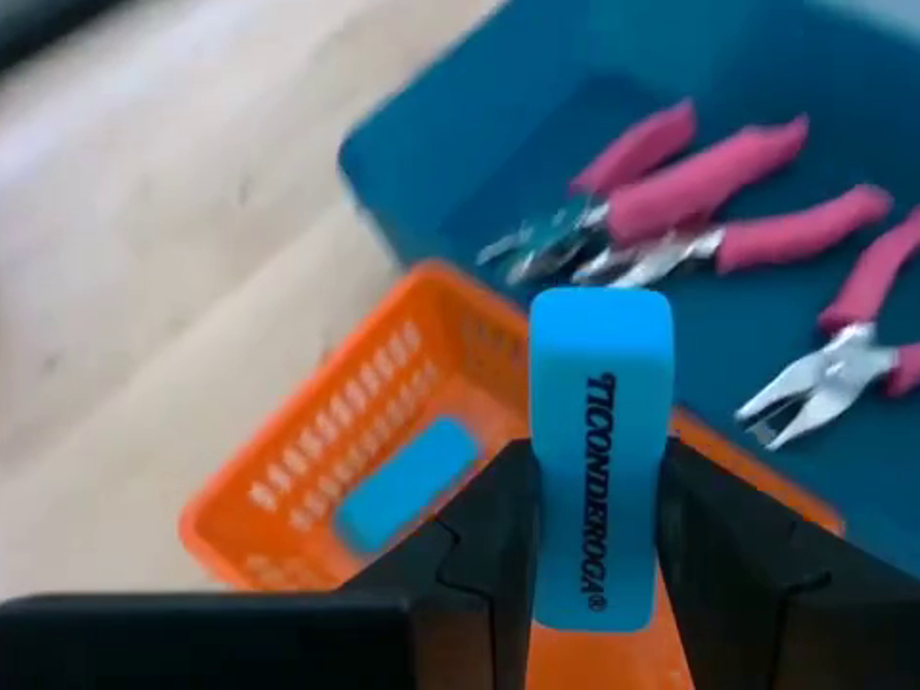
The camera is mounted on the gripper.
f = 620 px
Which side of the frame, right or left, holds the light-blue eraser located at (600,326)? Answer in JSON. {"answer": "right"}
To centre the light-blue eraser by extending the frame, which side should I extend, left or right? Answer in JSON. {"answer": "right"}
